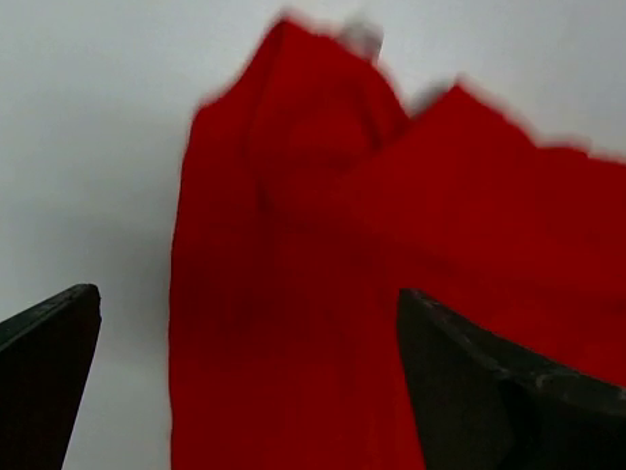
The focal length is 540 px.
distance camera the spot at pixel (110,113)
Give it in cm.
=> About 27.2 cm from the camera.
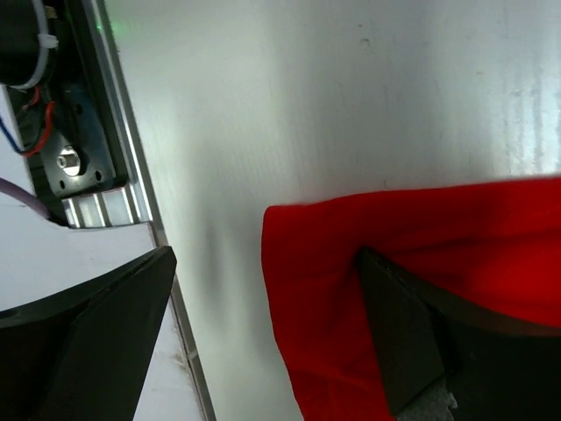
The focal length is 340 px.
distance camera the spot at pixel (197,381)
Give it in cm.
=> About 22.7 cm from the camera.
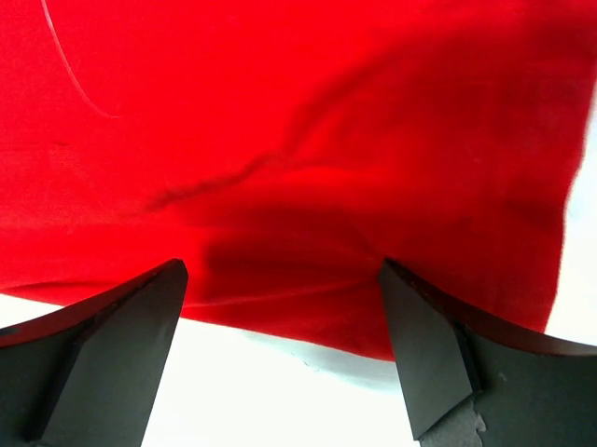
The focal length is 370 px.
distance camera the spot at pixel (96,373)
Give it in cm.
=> About 8.5 cm from the camera.
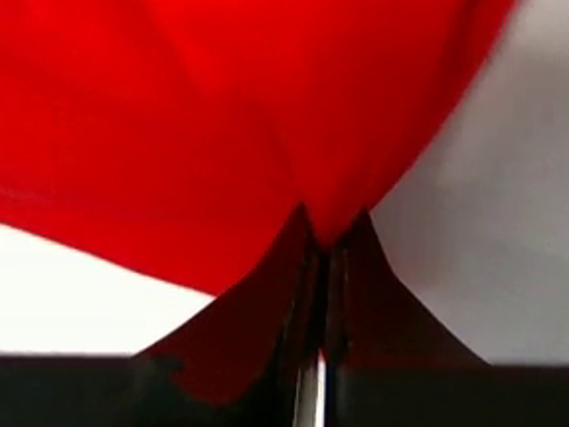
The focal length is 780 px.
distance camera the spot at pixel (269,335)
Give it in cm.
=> About 8.7 cm from the camera.
